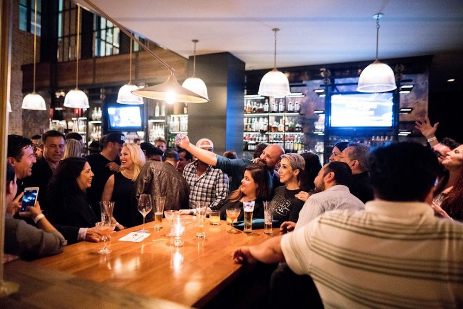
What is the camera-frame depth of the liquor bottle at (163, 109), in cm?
698.0
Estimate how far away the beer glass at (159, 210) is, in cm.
222.1
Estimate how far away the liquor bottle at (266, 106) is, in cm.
631.2
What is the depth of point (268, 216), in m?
2.248
